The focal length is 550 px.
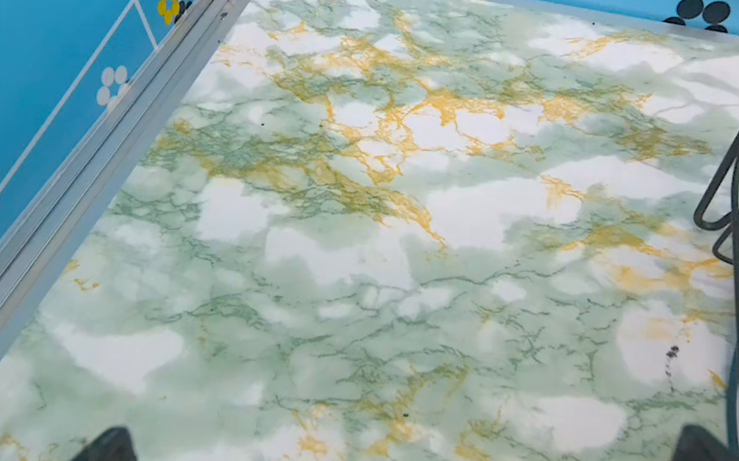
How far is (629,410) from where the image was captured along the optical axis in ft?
0.86

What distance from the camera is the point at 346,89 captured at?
375 millimetres

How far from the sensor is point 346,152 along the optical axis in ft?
1.14

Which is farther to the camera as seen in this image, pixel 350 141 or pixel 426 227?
pixel 350 141

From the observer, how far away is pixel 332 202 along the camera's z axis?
0.33 metres

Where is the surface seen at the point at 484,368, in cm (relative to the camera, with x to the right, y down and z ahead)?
(5.7, 6.0, 27.3)

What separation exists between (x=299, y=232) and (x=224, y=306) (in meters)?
0.06

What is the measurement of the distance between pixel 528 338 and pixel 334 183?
138 mm

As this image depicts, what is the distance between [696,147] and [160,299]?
33.3 centimetres

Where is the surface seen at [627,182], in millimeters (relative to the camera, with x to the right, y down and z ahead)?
(159, -29, 329)

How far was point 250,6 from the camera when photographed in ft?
1.39

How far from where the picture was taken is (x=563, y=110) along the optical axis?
0.36 metres

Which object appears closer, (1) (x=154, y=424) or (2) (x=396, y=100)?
(1) (x=154, y=424)

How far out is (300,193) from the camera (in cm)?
33.1

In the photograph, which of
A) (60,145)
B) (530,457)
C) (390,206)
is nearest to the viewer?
(530,457)

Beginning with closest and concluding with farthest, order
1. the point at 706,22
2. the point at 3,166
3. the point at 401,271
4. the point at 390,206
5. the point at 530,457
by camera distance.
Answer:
the point at 530,457 → the point at 401,271 → the point at 390,206 → the point at 3,166 → the point at 706,22

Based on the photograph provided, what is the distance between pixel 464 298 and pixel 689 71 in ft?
0.81

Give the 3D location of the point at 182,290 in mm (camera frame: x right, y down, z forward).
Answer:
(-97, 27, 299)

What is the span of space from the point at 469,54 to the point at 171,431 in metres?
0.29

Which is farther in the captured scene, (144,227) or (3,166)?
(3,166)

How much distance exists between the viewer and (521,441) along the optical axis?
256mm

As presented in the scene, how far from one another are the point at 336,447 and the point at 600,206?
19.4cm

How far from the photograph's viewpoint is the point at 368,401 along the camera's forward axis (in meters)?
0.27
